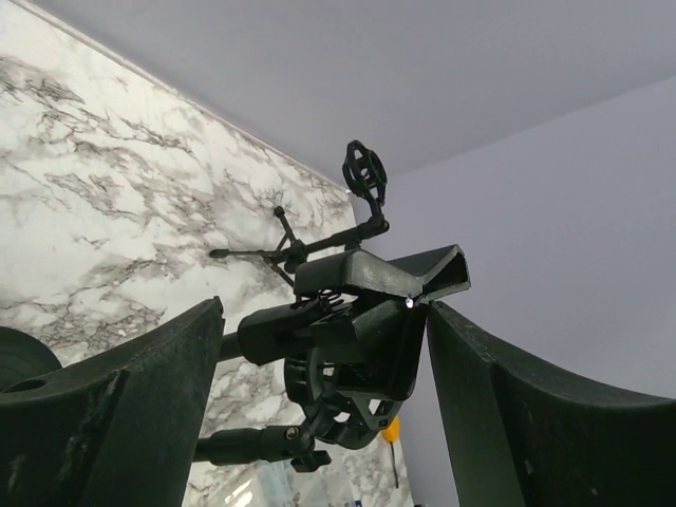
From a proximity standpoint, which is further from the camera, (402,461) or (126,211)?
(402,461)

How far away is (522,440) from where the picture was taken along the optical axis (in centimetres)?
7.1

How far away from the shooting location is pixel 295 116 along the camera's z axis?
67.5 cm

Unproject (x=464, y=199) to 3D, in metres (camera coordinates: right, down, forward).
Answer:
(0.278, -0.134, 0.932)

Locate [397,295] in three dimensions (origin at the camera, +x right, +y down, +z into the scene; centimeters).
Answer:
(2.0, 1.3, 14.5)

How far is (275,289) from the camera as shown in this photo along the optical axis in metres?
0.625

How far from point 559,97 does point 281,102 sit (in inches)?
21.04

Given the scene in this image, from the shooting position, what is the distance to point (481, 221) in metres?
0.911

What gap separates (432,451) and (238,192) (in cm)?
69.2

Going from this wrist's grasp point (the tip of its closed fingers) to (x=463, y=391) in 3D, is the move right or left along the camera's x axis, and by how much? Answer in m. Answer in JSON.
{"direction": "right", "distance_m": 0.037}

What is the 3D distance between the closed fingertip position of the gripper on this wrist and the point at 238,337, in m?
0.051

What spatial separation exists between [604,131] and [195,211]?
0.799 m

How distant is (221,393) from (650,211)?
0.821 metres

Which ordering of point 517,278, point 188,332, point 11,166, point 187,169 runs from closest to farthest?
point 188,332 → point 11,166 → point 187,169 → point 517,278

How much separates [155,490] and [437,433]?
35.58 inches

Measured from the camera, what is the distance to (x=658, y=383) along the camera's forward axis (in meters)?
0.741

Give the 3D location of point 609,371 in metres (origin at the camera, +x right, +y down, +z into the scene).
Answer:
(0.511, 0.214, 0.777)

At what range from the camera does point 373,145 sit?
0.824 m

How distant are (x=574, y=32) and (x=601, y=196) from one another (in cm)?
34.6

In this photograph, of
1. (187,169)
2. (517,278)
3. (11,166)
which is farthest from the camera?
(517,278)

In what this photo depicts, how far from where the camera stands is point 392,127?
2.535 feet

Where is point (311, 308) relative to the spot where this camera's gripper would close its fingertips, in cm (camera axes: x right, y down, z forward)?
(-0.5, 0.0, 0.8)

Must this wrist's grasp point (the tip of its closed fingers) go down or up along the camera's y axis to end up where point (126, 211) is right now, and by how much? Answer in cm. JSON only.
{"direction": "up", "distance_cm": 6.7}

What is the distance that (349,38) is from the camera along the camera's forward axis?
0.526 metres

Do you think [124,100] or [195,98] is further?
[195,98]

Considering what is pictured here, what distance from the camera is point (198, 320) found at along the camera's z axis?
0.123m

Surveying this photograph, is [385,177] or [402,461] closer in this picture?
[385,177]
